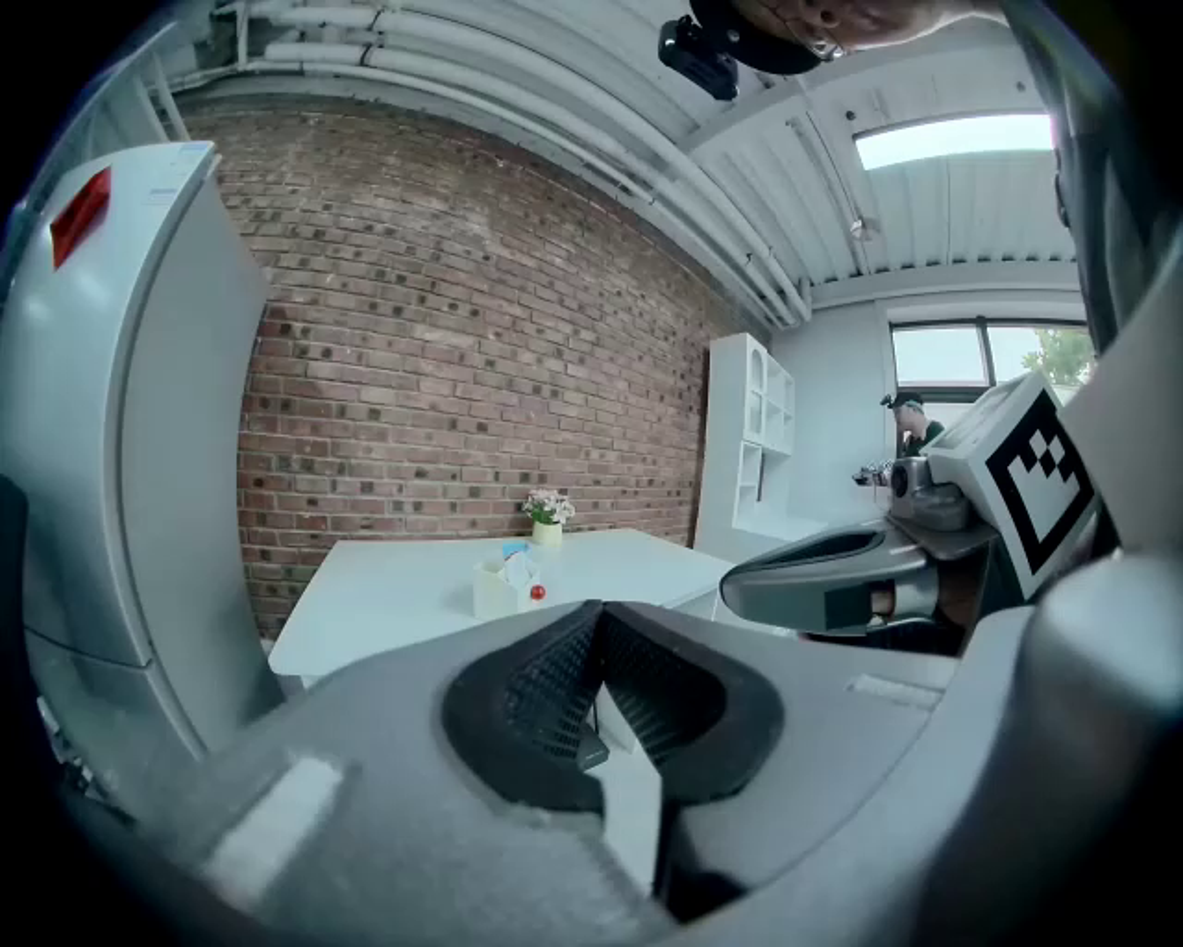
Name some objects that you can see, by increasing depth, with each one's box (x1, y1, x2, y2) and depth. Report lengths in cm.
- white tissue box: [473, 559, 538, 620], 46.7 cm
- potted flower plant: [523, 490, 575, 546], 95.4 cm
- white shelf cabinet: [695, 335, 817, 560], 152.7 cm

